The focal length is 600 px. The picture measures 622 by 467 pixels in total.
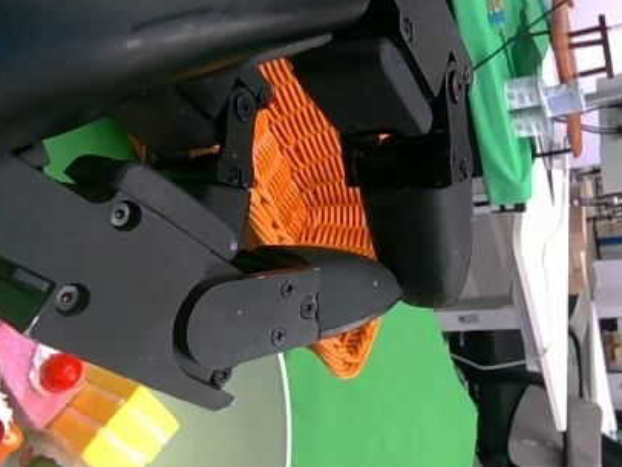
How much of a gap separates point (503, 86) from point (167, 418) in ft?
2.80

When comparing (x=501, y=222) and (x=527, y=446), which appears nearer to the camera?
(x=501, y=222)

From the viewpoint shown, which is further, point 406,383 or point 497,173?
point 497,173

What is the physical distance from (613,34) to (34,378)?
202.9 centimetres

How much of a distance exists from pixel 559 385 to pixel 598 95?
0.69m

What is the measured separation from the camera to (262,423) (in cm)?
30.5

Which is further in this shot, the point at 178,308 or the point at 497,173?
the point at 497,173

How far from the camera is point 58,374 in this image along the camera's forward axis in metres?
0.24

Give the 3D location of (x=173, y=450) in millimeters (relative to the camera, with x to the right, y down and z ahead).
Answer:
(-66, 106, 312)

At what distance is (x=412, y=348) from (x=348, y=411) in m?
0.16

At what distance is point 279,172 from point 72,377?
0.25 meters

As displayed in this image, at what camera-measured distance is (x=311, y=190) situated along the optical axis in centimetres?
49.1

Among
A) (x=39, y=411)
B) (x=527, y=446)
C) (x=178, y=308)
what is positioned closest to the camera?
(x=178, y=308)

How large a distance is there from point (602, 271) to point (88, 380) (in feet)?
16.29

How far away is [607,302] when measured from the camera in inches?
184.76

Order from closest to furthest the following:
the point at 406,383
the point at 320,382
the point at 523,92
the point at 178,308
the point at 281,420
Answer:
the point at 178,308, the point at 281,420, the point at 320,382, the point at 406,383, the point at 523,92

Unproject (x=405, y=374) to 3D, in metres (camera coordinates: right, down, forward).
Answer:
(0.103, 0.152, 0.656)

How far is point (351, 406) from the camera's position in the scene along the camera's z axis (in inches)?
21.64

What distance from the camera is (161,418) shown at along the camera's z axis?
10.19 inches

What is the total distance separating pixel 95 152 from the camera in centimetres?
33.1

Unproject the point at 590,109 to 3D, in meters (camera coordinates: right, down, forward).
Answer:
(0.686, -0.303, 1.387)

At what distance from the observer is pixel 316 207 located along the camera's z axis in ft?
1.62

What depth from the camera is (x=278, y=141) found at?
465 mm
